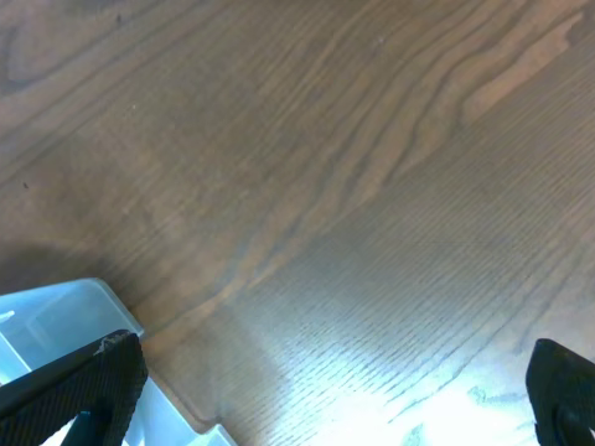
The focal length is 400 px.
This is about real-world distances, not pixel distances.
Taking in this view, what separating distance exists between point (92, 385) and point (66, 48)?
342 millimetres

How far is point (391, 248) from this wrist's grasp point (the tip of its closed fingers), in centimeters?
23.9

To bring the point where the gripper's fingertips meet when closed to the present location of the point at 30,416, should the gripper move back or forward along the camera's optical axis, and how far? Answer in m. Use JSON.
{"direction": "back", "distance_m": 0.025}

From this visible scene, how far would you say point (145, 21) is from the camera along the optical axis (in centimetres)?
33.0

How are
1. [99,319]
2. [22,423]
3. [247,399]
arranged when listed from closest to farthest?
[22,423] < [99,319] < [247,399]

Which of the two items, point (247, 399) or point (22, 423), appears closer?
point (22, 423)

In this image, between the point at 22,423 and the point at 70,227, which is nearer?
the point at 22,423

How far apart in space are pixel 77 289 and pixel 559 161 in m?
0.389

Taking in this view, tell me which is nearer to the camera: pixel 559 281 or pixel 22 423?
pixel 22 423

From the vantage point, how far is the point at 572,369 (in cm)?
7.2

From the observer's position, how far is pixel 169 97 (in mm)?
333

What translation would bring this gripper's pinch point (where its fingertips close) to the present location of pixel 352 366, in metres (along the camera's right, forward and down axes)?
(0.039, 0.241, 0.086)

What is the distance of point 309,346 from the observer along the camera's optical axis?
339 millimetres

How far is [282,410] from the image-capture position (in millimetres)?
348

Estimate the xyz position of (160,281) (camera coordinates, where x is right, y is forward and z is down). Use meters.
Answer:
(-0.114, 0.349, 0.050)

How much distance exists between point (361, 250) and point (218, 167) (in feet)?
0.441

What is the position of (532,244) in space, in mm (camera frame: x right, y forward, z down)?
(190, 309, 18)

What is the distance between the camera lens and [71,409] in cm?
7.8

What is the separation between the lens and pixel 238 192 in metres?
0.334

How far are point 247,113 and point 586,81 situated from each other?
268mm

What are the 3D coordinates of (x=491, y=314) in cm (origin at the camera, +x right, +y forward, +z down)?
(16.0, 31.8, 7.5)

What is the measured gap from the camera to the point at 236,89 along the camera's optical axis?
12.83 inches

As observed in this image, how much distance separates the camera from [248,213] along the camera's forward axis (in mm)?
334

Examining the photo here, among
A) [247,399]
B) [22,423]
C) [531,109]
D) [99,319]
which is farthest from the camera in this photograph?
[247,399]

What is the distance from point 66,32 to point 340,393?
0.373m

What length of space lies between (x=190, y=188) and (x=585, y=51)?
0.331 metres

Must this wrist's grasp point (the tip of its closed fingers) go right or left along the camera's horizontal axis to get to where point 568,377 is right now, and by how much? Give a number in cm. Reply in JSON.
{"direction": "right", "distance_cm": 4.5}
